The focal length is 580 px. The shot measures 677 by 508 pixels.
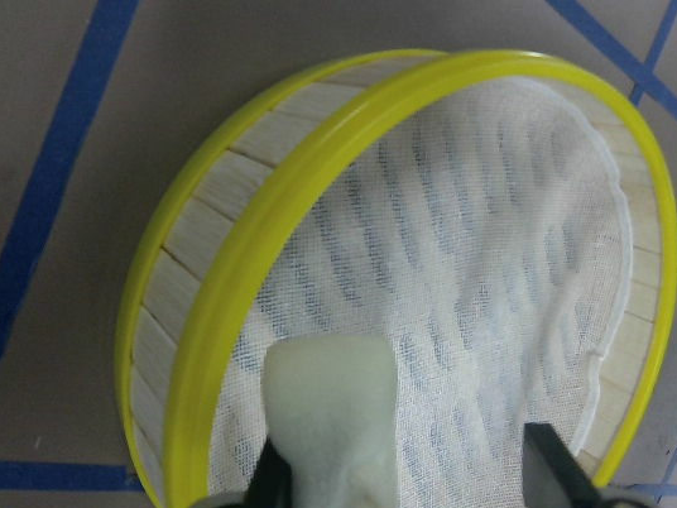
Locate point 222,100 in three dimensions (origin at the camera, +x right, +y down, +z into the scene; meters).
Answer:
(-0.037, -0.050, 0.190)

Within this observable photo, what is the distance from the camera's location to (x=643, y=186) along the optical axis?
23.2 centimetres

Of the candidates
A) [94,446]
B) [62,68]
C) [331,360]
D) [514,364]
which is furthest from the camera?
[514,364]

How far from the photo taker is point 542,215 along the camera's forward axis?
0.24 metres

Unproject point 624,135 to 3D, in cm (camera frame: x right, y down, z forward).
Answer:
(10.8, -4.5, 21.6)

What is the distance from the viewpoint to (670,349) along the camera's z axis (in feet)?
1.29

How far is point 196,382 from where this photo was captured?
14.7cm

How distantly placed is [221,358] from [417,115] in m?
0.10

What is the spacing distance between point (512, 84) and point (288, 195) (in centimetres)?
10.2

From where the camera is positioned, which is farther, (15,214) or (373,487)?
(15,214)

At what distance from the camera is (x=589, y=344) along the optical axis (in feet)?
0.92

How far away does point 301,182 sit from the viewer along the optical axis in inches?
5.62

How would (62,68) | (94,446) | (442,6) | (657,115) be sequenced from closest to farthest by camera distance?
(62,68)
(94,446)
(442,6)
(657,115)

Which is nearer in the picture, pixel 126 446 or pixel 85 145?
pixel 85 145

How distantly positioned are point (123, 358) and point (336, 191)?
84mm

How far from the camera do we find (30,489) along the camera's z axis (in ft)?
0.64

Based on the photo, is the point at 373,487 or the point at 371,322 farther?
the point at 371,322

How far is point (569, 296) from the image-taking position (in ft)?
0.88

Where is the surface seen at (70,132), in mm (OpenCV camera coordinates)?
(-77, -35, 170)

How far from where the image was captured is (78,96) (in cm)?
16.9

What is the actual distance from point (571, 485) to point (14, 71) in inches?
6.75

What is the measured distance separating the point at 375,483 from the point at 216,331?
52 millimetres
